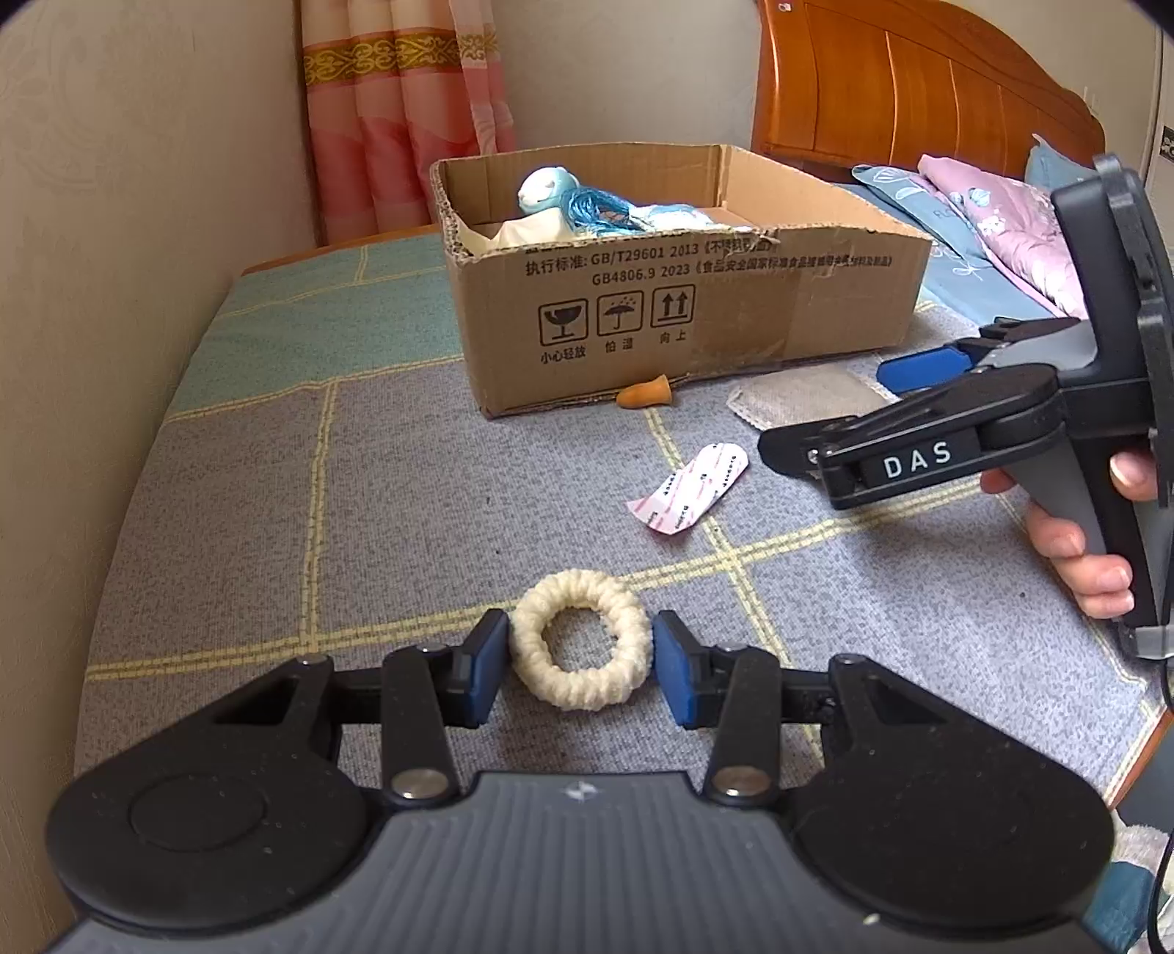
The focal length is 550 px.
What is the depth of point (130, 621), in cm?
16.0
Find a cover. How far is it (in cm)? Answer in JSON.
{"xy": [412, 507], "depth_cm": 20.4}
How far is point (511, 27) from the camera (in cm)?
83.2
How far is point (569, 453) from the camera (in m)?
0.226
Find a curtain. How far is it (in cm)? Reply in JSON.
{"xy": [412, 111], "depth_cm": 62.3}
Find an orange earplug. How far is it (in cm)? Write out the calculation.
Pixel: (646, 393)
Opposite edges: (619, 406), (670, 387)
Apparent span = sqrt((670 - 619)^2 + (406 - 387)^2) = 54 px
True span: about 2.4 cm
Depth = focal length * true span / apparent span = 550 * 2.4 / 54 = 24.4 cm
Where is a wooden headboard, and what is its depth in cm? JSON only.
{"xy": [918, 96], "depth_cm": 91.0}
